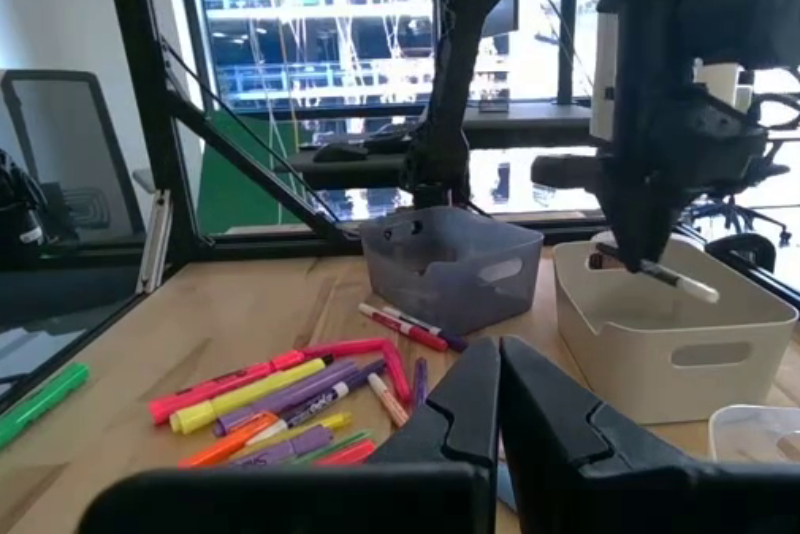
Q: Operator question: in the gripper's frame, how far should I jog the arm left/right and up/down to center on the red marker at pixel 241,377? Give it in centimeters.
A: 18.5 to the left, 17.7 down
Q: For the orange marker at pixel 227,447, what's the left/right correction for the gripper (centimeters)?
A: 16.5 to the left
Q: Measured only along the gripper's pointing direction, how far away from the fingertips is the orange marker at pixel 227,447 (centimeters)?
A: 18.8
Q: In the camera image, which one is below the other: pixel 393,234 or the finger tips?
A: the finger tips
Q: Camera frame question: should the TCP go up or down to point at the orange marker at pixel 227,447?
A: down
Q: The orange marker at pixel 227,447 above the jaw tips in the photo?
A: no
